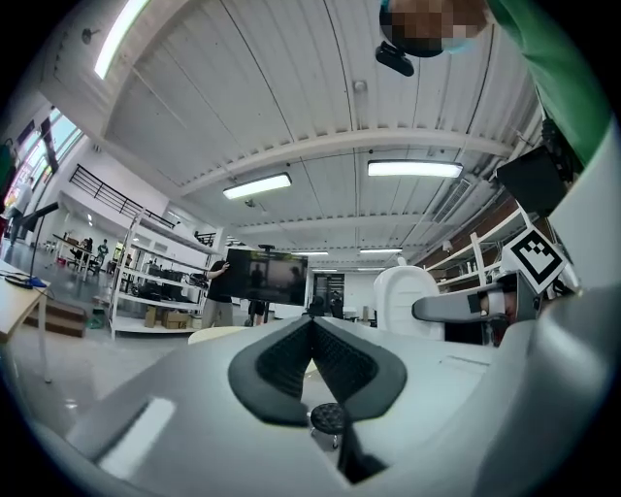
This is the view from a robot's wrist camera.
So how far away from us is the spot at pixel column 248, row 225 in this picture in m? approx. 3.94 meters
Depth check: which is nearer the camera, the spot at pixel column 316, row 213 or the spot at pixel column 308, row 183? the spot at pixel column 308, row 183
Quick one: depth of the spot at pixel column 428, row 143 in m? approx. 1.14 meters
How far off is the spot at pixel column 199, row 203 from whoever took this picture in m? approx. 2.86 meters
Guess how far the spot at pixel column 428, row 140 is from the lens. (in m) approx. 1.11 meters
